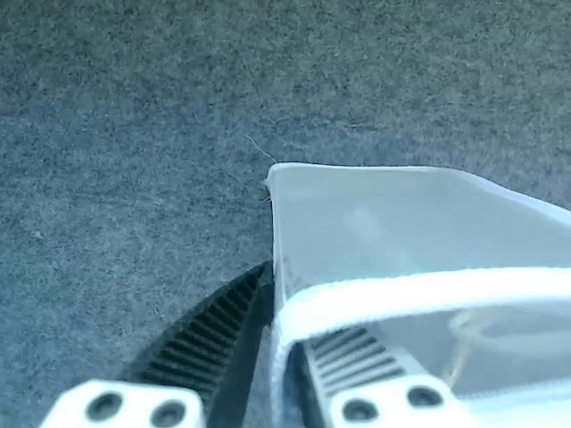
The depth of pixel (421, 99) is 277 mm.
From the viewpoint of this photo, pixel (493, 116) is 276 mm away.
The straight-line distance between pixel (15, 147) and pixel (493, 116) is 334 mm.
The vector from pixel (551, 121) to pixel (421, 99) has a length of 89 mm.
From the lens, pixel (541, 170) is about 274 mm away.
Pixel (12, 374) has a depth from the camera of 280 mm.
